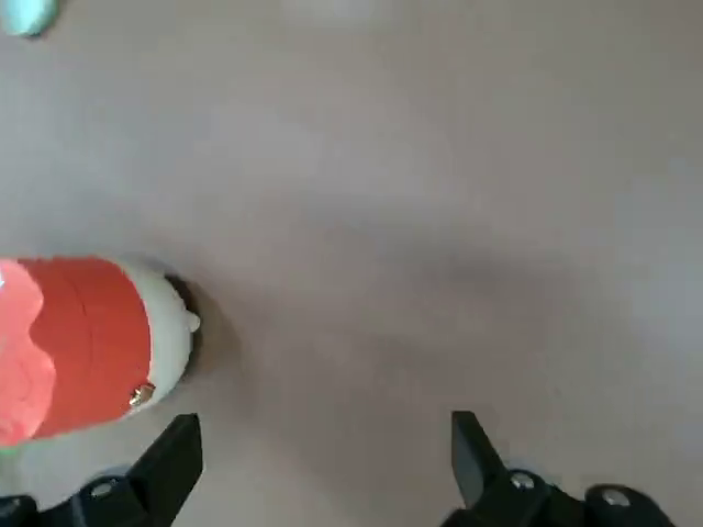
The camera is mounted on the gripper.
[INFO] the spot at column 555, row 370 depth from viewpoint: 12.9 in
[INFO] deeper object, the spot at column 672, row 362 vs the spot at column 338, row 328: the spot at column 338, row 328
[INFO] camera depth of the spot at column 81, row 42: 26.0 in
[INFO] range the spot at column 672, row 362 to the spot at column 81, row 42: 33.6 in
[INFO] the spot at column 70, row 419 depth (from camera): 16.0 in
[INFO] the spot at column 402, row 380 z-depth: 15.4 in
